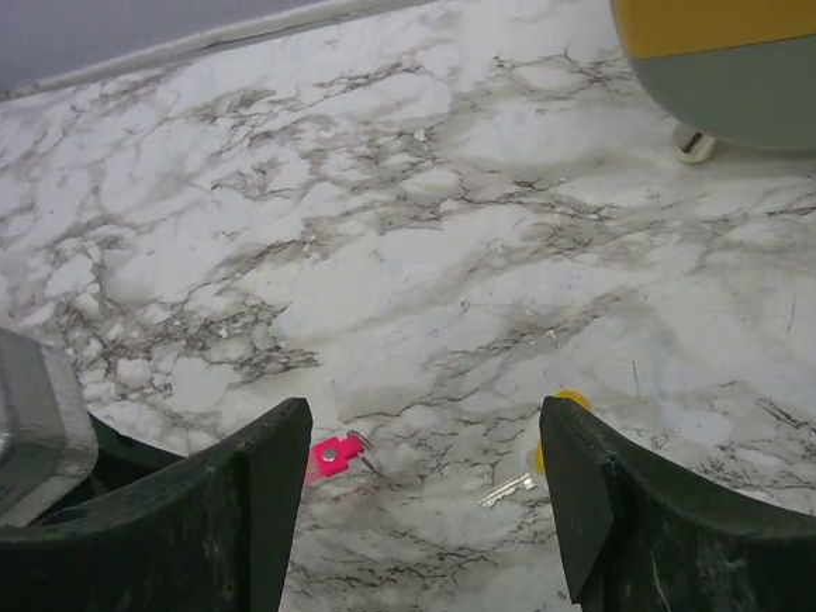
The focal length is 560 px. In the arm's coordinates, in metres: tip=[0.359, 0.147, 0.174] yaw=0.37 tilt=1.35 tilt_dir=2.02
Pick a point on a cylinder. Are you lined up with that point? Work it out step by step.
Cylinder: at (757, 69)
Spot straight below the gripper: (540, 502)
Offset right in the picture ~ 0.130 m
Offset up in the picture ~ 0.165 m
Picture right, in the arm's axes = (cos(yaw), sin(yaw)) = (cos(0.37), sin(0.37)) = (0.932, 0.362)
Picture up, in the arm's axes = (-sin(yaw), cos(yaw)) = (-0.362, 0.932)
Move = offset right * picture right + offset up * picture up = 0.130 * (0.932, 0.362) + 0.165 * (-0.362, 0.932) = (0.061, 0.201) m
Target = tip + move = (0.359, 0.147) + (0.061, 0.201) = (0.420, 0.348) m
Length of the move = sqrt(0.061**2 + 0.201**2) = 0.210 m
Lined up (within 0.02 m)? 0.210 >= 0.02, so no
